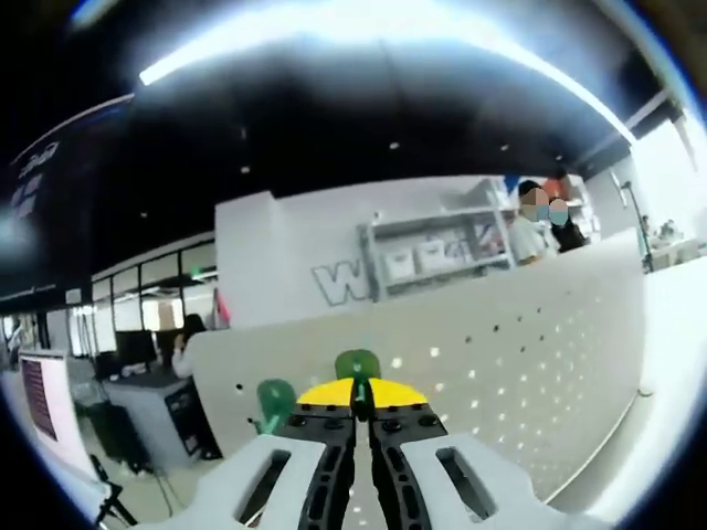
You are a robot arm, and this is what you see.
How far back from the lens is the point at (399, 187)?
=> I'd say 2.831 metres.
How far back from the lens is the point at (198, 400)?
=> I'd say 1.334 metres.
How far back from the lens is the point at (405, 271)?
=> I'd say 2.049 metres.
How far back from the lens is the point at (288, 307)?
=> I'd say 2.371 metres.
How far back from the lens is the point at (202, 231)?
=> I'd say 2.879 metres.
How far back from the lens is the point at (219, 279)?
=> I'd say 2.282 metres.
